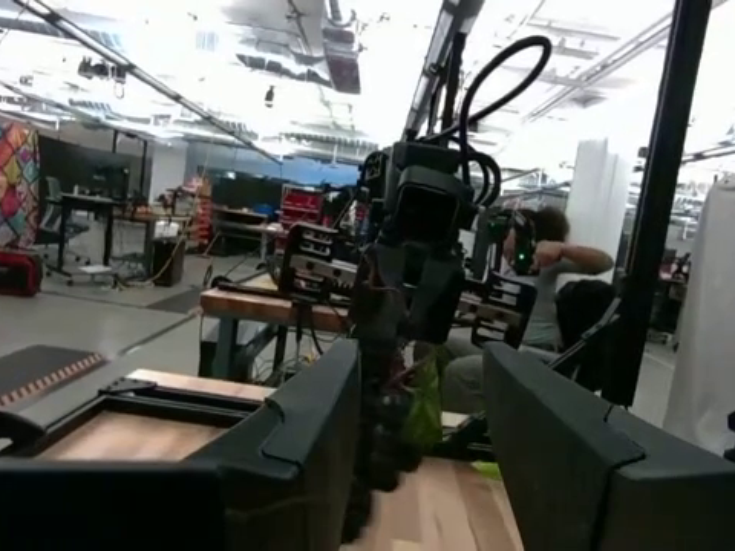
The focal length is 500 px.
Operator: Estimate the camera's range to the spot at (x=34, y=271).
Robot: ~180.0 inches
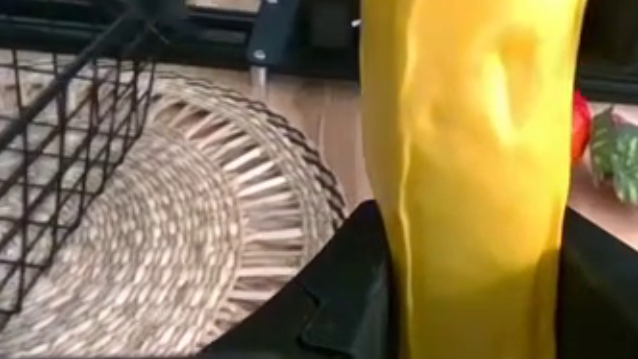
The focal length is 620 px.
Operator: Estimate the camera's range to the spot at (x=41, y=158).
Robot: ~15.9 inches
